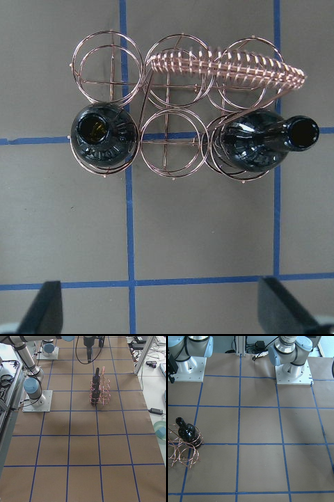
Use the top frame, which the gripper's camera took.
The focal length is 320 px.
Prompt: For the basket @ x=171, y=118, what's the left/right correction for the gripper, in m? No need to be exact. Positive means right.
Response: 0.05

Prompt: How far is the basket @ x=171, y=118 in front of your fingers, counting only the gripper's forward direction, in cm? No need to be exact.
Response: 36

